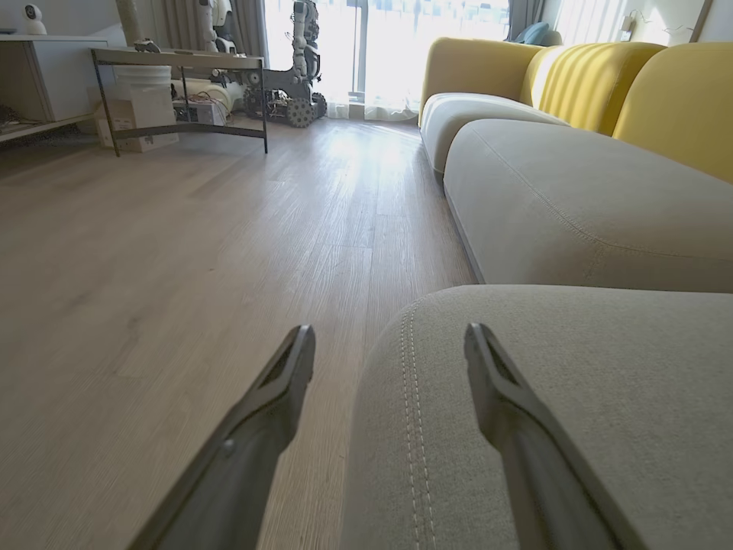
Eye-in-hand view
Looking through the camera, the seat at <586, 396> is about 23.4 centimetres away.
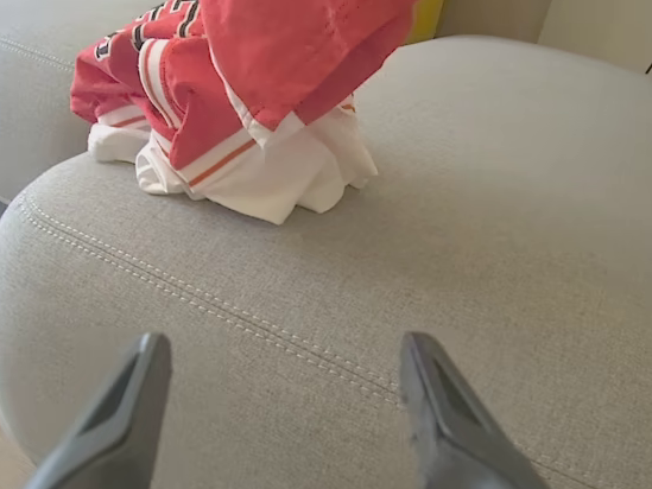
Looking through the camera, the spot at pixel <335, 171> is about 42.1 centimetres away.
